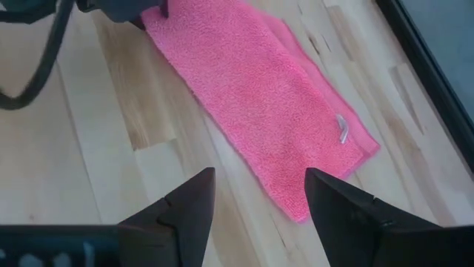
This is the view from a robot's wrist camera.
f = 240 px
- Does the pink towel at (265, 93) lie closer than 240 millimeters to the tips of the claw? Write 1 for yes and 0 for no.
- 1
